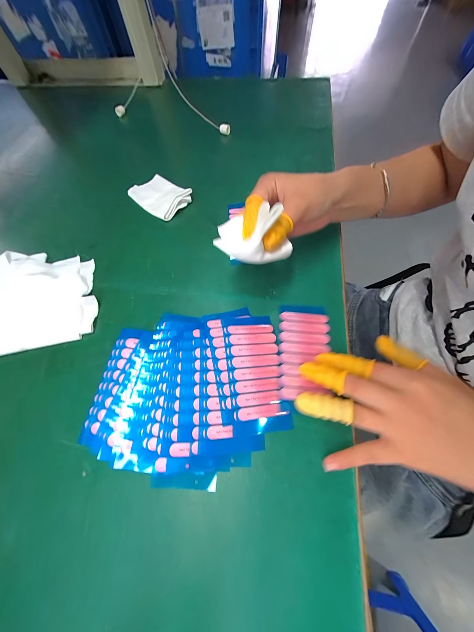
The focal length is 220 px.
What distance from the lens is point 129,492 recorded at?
7.62 inches

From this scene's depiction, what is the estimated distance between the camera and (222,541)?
177mm

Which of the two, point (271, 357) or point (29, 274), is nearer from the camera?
point (271, 357)

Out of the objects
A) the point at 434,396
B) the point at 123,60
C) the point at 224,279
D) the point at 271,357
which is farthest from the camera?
the point at 123,60

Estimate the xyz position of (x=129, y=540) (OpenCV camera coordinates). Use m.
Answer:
(-0.090, 0.187, 0.182)

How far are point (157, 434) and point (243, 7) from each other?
104.9 cm

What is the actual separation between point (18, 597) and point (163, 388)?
18.2 centimetres

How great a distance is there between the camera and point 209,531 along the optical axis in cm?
17.9

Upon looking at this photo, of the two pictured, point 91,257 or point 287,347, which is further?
point 91,257

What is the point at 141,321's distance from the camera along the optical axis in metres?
0.26

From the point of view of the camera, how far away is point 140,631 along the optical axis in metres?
0.16

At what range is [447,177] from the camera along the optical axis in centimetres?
28.2

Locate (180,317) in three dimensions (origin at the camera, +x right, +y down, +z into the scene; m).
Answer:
(-0.066, 0.001, 0.254)

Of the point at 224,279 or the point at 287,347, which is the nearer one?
the point at 287,347

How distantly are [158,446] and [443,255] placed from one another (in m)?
0.40

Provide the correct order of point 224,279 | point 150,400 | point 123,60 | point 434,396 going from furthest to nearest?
1. point 123,60
2. point 224,279
3. point 150,400
4. point 434,396

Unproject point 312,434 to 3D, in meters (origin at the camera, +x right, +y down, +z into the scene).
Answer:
(0.070, 0.111, 0.203)

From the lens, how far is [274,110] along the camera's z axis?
0.46m

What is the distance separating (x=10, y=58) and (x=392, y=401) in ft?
3.20

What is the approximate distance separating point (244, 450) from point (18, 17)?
1325mm

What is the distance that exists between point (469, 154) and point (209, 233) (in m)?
0.30

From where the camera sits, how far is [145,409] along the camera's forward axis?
20.1cm

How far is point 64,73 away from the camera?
1.734 feet
